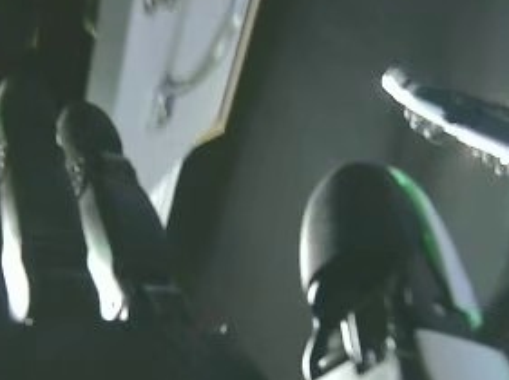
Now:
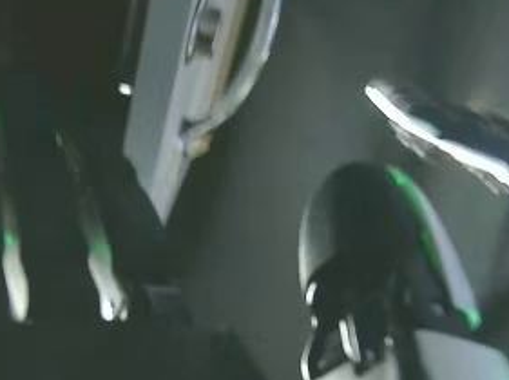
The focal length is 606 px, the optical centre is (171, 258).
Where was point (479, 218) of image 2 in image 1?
[490, 213]
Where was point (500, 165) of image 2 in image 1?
[507, 150]
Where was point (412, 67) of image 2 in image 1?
[425, 64]
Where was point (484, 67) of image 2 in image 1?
[497, 64]
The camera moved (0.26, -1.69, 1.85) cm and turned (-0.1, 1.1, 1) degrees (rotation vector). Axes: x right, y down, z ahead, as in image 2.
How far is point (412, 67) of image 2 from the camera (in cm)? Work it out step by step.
In image 1: (425, 64)
Lens distortion: small
With the camera's turn undone = (425, 64) rotated by (0.1, -1.1, -1) degrees = (408, 60)
Shift in y = 60 - 67 = -7 px, too small to triangulate
Estimated depth ≈ 86.6 cm
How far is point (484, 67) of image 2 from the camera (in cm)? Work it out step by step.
In image 1: (497, 64)
Lens distortion: small
With the camera's turn undone = (497, 64) rotated by (0.1, -1.1, -1) degrees = (479, 59)
Shift in y = 59 - 67 = -8 px, too small to triangulate
Estimated depth ≈ 82.2 cm
